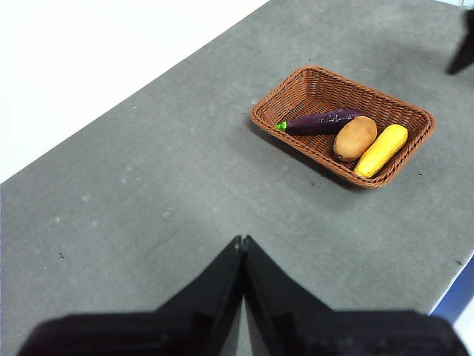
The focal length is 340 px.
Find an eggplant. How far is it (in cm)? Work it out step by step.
Position in the image: (326, 122)
Edges: (284, 131), (353, 118)
Size in the image = sqrt((353 - 284)**2 + (131 - 118)**2) = 70 px
True size ~ 12.9 cm
Distance = focal length * true size / size in the image = 340 * 12.9 / 70 = 62.7 cm
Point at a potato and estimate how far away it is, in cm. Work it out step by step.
Position in the image: (358, 135)
Edges: (337, 157), (372, 119)
Size in the image = sqrt((372 - 337)**2 + (157 - 119)**2) = 52 px
True size ~ 9.2 cm
Distance = focal length * true size / size in the image = 340 * 9.2 / 52 = 60.2 cm
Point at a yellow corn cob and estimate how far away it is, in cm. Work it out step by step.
Position in the image: (394, 136)
Edges: (373, 143), (389, 159)
Size in the image = sqrt((389 - 373)**2 + (159 - 143)**2) = 23 px
True size ~ 3.6 cm
Distance = focal length * true size / size in the image = 340 * 3.6 / 23 = 53.2 cm
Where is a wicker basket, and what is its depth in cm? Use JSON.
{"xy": [313, 89], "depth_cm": 72.3}
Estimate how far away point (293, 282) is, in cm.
9.0
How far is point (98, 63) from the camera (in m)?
0.76
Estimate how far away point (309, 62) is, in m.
0.81
